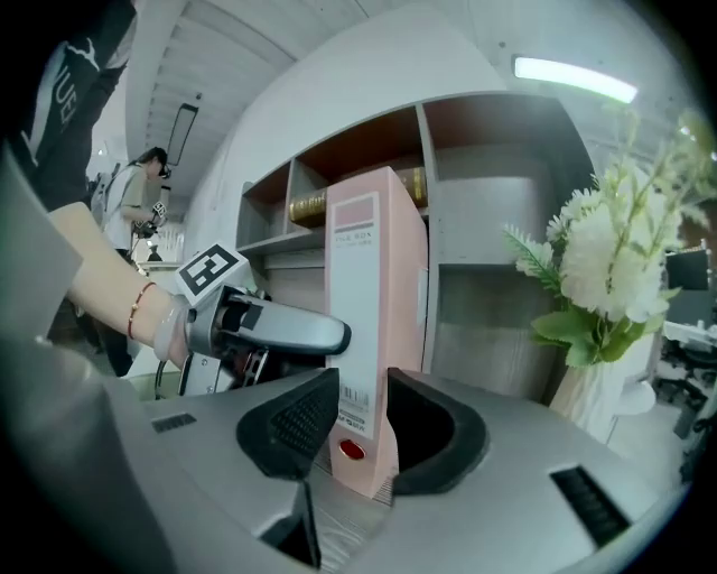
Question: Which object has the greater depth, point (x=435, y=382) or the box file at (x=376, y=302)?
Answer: box file at (x=376, y=302)

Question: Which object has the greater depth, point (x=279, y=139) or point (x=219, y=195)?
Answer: point (x=219, y=195)

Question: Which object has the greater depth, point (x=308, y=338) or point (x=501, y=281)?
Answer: point (x=501, y=281)

